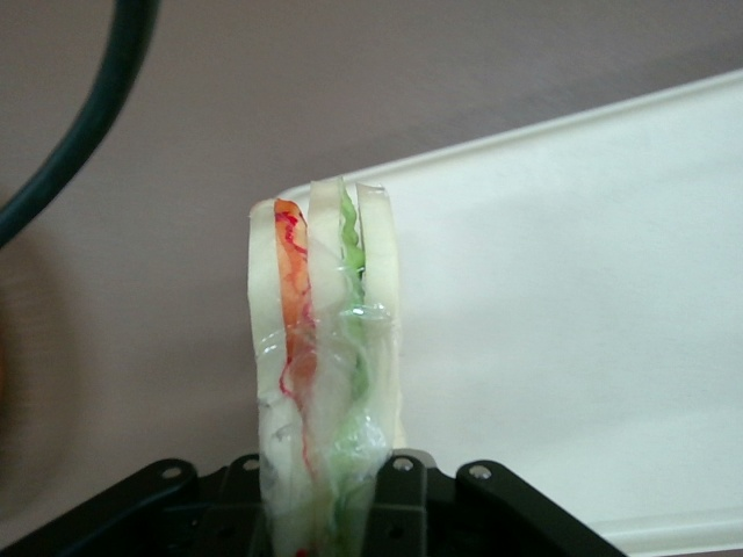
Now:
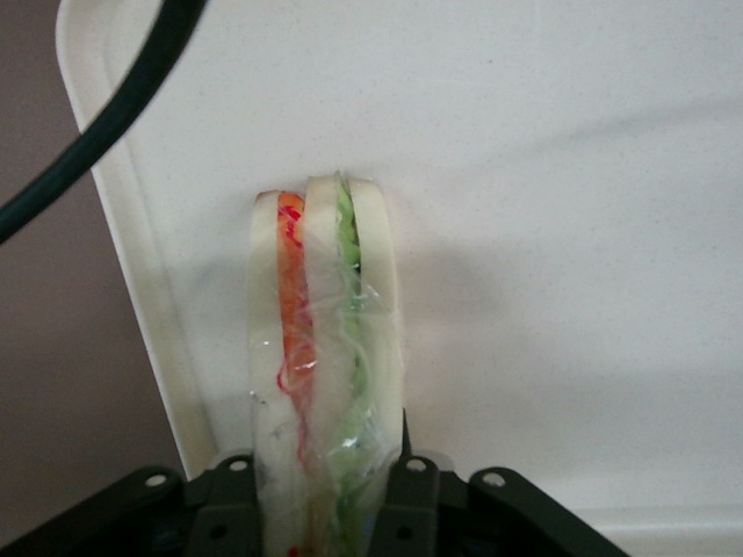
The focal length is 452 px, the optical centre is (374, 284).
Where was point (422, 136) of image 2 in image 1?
[488, 279]
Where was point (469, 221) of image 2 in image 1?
[521, 329]
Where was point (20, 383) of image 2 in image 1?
[206, 452]
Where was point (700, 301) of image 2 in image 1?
[673, 371]
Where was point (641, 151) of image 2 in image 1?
[623, 283]
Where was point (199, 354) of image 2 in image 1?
hidden
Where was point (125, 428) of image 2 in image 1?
hidden
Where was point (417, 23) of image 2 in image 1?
[482, 217]
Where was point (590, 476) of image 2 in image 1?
[617, 495]
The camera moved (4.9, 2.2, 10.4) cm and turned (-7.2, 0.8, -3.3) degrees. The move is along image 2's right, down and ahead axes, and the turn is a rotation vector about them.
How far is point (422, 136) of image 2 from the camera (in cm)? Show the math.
Same point in image 1: (488, 279)
Lens distortion: small
Without the rotation = (488, 279) rotated by (7.2, -0.8, 3.3) degrees = (484, 228)
Shift in y = 228 - 136 = 92 px
Pixels from centre = 228 - 284 = -56 px
Depth = (focal length · move down - pixels from centre · move ahead) / shift = (452 · 2.2 - (-56) · 10.4) / 92 = (994.4 - (-582.4)) / 92 = 1576.8 / 92 = 17.1 cm
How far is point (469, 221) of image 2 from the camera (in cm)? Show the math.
Same point in image 1: (521, 329)
Lens distortion: small
Without the rotation = (521, 329) rotated by (7.2, -0.8, 3.3) degrees = (512, 280)
Shift in y = 280 - 221 = 59 px
Pixels from centre = 280 - 284 = -4 px
Depth = (focal length · move down - pixels from centre · move ahead) / shift = (452 · 2.2 - (-4) · 10.4) / 59 = (994.4 - (-41.6)) / 59 = 1036 / 59 = 17.6 cm
